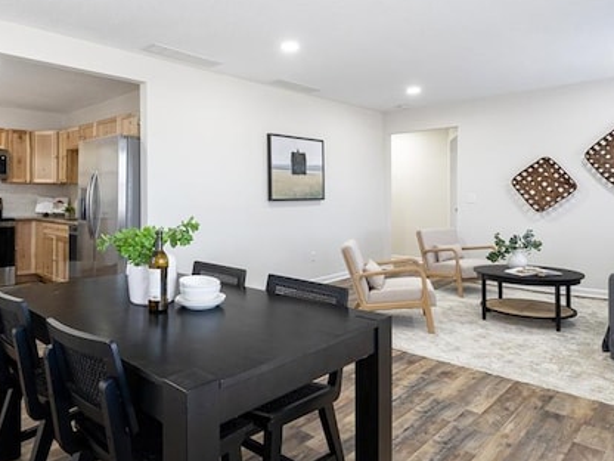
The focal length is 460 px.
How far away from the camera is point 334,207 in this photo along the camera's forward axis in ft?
21.8

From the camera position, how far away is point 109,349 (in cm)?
119

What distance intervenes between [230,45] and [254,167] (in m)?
1.69

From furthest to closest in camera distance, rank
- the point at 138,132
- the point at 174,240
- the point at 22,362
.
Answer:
the point at 138,132 → the point at 174,240 → the point at 22,362

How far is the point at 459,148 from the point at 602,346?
3.58 metres

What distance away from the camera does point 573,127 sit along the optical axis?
605 cm

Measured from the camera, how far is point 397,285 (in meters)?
4.42

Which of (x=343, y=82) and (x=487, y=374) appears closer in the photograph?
(x=487, y=374)

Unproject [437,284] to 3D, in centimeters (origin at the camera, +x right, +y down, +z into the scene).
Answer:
(171, 70, 648)

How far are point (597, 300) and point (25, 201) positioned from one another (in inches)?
306

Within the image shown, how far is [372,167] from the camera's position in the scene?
7.40 m

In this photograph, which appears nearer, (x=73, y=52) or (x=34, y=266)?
(x=73, y=52)

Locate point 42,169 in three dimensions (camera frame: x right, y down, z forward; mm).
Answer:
(-3916, -902, 6243)

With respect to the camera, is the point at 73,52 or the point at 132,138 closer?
the point at 73,52

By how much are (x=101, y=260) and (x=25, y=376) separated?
3.14 metres

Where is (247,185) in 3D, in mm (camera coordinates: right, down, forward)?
(-713, -533, 5243)

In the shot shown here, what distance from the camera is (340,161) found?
6716mm

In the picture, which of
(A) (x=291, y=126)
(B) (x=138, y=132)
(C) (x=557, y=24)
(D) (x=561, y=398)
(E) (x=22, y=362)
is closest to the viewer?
(E) (x=22, y=362)

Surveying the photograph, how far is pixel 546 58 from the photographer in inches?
189

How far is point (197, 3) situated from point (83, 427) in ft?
8.90

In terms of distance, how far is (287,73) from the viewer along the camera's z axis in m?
4.96

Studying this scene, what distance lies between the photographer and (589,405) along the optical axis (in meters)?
3.00

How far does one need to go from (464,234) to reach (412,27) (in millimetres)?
3860
